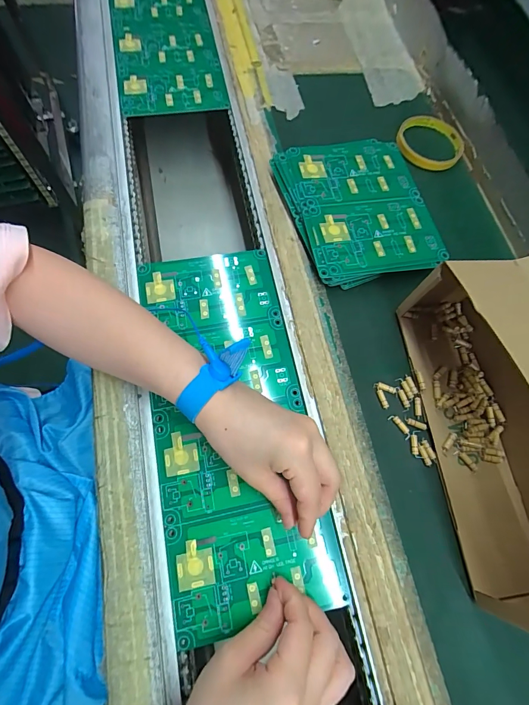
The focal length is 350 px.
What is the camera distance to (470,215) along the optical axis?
43.1cm

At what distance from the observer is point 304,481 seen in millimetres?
235

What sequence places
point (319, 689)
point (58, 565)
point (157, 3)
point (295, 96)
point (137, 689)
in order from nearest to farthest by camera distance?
point (319, 689)
point (137, 689)
point (58, 565)
point (295, 96)
point (157, 3)

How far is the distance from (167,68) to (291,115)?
19.6 cm

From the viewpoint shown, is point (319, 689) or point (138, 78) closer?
point (319, 689)

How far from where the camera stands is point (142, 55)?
49.0cm

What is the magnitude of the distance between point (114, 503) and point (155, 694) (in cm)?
13.0

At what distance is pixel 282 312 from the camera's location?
358 mm

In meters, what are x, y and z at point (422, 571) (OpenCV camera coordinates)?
(0.125, 0.173, 0.278)

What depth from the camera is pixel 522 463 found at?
304 millimetres

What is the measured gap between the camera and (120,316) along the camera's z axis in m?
0.277

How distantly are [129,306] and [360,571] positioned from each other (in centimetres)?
28.5

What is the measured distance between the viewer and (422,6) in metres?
0.480

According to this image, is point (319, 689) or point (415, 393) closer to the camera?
point (319, 689)

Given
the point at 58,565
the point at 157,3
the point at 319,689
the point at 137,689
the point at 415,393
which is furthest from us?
the point at 157,3

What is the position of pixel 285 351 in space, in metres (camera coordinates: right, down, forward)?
(0.020, -0.001, 0.344)

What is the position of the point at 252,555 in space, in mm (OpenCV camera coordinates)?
(-9, 165, 285)

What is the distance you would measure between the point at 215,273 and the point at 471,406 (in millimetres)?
278

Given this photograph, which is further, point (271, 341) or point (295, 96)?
point (295, 96)

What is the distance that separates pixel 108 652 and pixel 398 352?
0.337 m

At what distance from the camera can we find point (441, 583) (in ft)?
0.905

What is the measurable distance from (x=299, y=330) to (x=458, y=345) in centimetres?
15.6

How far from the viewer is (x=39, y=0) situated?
1.922 metres
